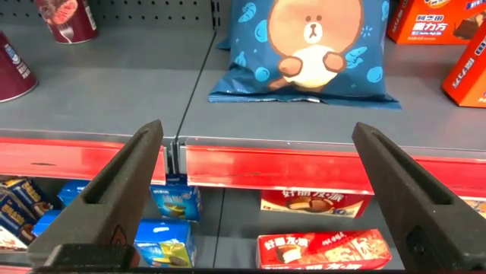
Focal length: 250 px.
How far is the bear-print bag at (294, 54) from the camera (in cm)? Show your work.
Real size ≈ 16.6 cm
Endpoints: (230, 54), (382, 54)
Size in pixels = 382 - 230 = 152 px
Distance = focal length * real size / size in pixels = 250 * 16.6 / 152 = 27.3 cm
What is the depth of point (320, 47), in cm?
26.5
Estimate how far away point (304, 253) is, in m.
0.477
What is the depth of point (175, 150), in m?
0.245
